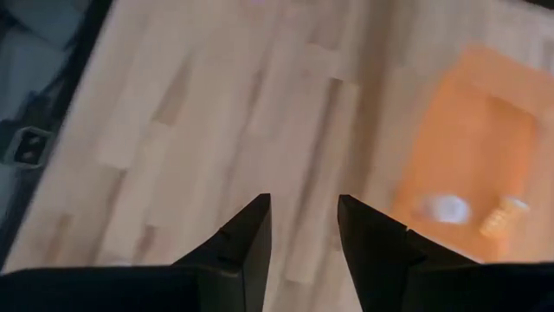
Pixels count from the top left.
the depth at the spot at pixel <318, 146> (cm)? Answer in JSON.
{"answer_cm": 37.9}
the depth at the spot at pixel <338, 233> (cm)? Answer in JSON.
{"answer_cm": 36.4}
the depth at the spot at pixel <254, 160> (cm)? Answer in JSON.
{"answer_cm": 36.8}
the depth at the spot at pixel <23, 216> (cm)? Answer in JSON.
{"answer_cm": 32.9}
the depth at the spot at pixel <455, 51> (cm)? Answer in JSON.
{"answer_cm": 41.9}
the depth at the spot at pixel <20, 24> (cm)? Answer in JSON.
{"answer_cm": 34.9}
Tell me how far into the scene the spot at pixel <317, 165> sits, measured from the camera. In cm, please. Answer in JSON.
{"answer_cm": 37.5}
